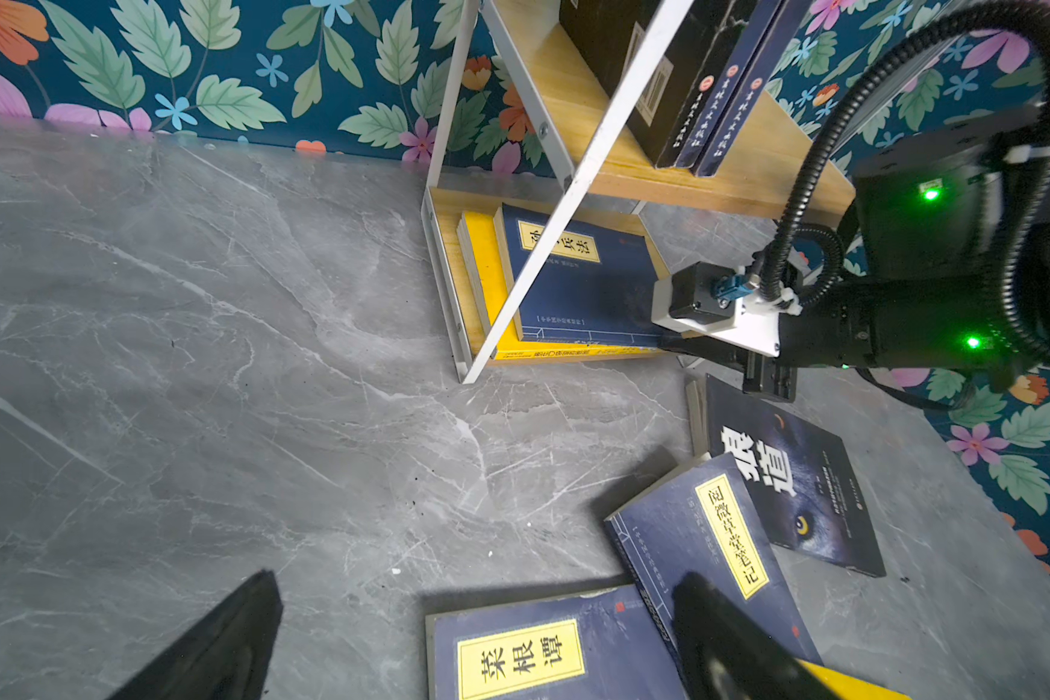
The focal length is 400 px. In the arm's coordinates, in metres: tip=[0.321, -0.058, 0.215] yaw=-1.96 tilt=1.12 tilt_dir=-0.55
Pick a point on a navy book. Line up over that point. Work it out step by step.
Navy book: at (525, 663)
Where the gripper would land: (382, 645)
Gap right in the image ~ 0.091 m
Gap up in the image ~ -0.009 m
Image right, in the arm's axes = (cos(yaw), sin(yaw)) = (cos(-1.96), sin(-1.96)) = (-0.379, -0.925)
Image up, in the arm's axes = (-sin(yaw), cos(yaw)) = (0.925, -0.379)
Move = gap right * image right + gap up * image up = 0.091 * (-0.379, -0.925) + (-0.009) * (0.925, -0.379) = (-0.043, -0.081) m
New position = tip + move = (0.321, -0.058) + (-0.043, -0.081) = (0.278, -0.139) m
Length of the move = sqrt((-0.043)**2 + (-0.081)**2) = 0.092 m
Lined up to begin with (within 0.02 m)? 0.092 >= 0.02, so no
